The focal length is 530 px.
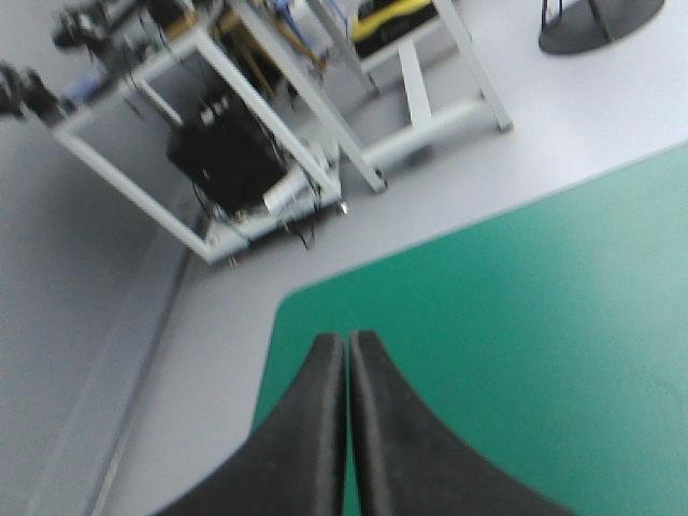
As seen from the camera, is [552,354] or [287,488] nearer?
[287,488]

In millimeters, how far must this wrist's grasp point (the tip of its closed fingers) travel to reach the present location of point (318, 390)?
31

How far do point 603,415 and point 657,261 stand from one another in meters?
0.144

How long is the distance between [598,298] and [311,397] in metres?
0.433

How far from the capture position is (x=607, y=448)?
377mm

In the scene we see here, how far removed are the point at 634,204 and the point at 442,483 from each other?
515 millimetres

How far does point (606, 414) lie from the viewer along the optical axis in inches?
15.45

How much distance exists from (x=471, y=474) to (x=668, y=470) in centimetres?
36.8

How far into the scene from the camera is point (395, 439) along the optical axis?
7.5 centimetres

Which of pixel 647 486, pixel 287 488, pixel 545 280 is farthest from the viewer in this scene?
pixel 545 280

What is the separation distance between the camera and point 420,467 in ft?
0.222

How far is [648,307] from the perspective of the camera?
0.428 m

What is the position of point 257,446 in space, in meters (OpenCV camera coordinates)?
(-0.012, 0.031, 0.076)

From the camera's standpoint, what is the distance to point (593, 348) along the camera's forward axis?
0.431 m

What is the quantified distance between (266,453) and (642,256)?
1.551 ft

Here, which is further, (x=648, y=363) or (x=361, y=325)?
(x=361, y=325)

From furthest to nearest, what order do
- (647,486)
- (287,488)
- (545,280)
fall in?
(545,280) > (647,486) > (287,488)

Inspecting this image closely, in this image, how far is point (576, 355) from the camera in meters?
0.434

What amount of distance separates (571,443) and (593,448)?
0.051ft

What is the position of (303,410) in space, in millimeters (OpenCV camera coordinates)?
(-6, 28, 84)

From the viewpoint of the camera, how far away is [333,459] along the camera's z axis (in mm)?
77

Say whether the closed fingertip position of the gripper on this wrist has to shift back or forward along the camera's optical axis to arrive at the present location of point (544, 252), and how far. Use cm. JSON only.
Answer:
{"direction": "forward", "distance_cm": 40.0}

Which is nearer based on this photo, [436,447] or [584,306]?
[436,447]

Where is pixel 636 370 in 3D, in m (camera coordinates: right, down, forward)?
(0.222, 0.104, 0.401)

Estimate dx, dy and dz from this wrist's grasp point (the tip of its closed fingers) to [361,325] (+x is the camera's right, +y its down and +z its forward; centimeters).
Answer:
(2.3, 7.2, 46.5)

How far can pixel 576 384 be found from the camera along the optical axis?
419 millimetres
